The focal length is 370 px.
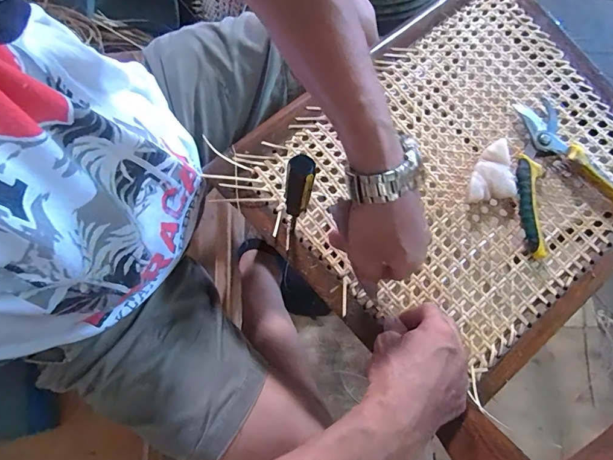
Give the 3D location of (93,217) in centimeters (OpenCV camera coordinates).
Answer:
(-16.4, -1.0, 30.2)

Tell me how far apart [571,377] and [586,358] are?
5.6cm

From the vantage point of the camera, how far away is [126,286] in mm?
375

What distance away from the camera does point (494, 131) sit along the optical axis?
434 mm

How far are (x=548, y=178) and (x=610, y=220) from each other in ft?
0.279

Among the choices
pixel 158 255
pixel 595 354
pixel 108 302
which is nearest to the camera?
pixel 108 302

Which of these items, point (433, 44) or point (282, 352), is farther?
point (282, 352)

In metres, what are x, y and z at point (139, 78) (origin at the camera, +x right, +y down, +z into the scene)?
(-0.202, -0.185, 0.469)

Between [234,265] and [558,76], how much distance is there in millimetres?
633

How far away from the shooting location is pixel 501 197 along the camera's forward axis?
405 millimetres

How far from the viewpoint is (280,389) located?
1.527ft

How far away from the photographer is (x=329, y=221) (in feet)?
1.397

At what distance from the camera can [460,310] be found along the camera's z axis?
1.275 feet

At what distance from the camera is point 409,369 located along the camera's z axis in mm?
280

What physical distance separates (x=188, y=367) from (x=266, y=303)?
0.211 metres

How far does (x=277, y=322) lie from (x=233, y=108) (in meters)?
0.331

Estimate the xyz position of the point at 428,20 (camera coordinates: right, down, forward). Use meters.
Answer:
(0.162, -0.276, 0.472)

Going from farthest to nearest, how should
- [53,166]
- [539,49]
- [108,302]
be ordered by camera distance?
[539,49]
[108,302]
[53,166]

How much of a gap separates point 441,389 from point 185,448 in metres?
0.289

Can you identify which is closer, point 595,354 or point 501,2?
point 501,2

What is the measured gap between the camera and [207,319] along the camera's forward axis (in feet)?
1.554

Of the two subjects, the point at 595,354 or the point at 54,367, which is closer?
the point at 54,367

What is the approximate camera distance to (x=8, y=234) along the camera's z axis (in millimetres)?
236
